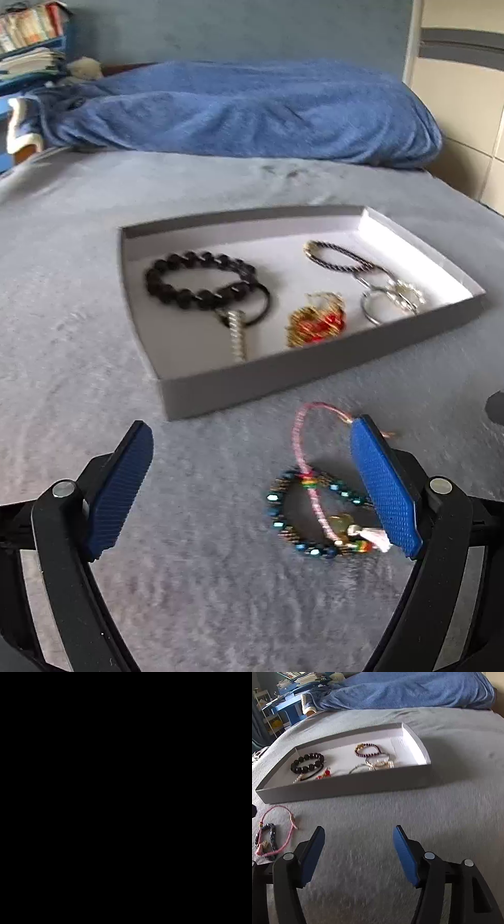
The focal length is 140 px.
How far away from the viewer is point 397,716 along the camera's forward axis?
472mm

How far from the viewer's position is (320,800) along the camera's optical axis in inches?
7.64

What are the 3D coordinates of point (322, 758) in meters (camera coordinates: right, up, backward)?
(-0.117, 0.084, -0.276)

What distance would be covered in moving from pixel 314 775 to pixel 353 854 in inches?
7.15

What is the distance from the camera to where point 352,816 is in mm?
166

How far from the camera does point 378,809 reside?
6.66 inches

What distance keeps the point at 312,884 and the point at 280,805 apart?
15.4cm

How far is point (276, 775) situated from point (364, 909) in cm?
29.8

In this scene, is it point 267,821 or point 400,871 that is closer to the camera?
point 400,871

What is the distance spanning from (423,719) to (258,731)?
2.130m

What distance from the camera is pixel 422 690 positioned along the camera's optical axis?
0.651 meters

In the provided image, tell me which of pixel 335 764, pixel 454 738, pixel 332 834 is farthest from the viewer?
pixel 454 738

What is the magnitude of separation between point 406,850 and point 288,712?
2.091 m

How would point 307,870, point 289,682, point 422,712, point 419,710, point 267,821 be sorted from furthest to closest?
point 289,682
point 419,710
point 422,712
point 267,821
point 307,870

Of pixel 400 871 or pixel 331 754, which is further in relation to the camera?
pixel 331 754

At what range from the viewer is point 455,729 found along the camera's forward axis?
34.5cm

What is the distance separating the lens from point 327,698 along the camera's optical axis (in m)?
0.786

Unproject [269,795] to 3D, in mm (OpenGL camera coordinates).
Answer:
(-182, 4, -186)

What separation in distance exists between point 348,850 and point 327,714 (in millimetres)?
958

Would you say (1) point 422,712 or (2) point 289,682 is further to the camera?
(2) point 289,682

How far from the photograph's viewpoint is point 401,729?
301 mm

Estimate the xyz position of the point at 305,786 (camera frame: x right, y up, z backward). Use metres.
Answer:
(-0.099, 0.015, -0.176)

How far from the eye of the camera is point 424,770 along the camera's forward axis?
0.163m
